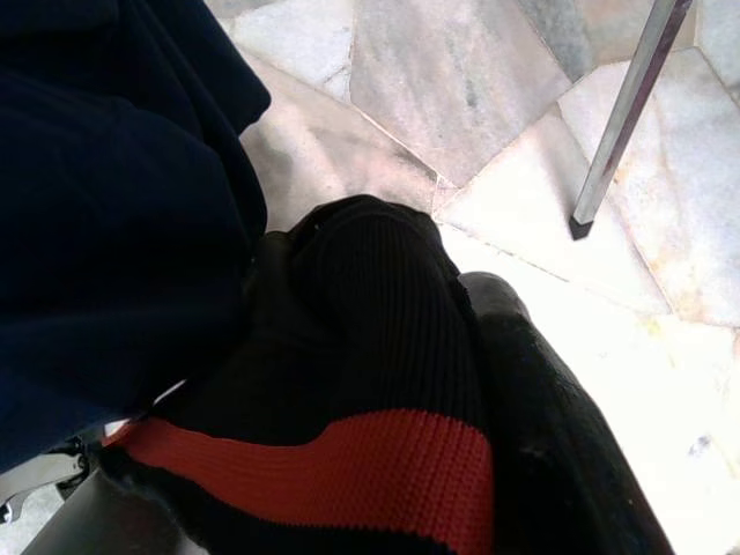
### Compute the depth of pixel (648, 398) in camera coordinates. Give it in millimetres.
681

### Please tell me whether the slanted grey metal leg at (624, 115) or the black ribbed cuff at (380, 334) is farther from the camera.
slanted grey metal leg

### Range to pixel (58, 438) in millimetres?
97

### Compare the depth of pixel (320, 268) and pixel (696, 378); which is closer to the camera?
pixel (320, 268)

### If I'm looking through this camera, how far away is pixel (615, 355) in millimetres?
676

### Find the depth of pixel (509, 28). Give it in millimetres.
666

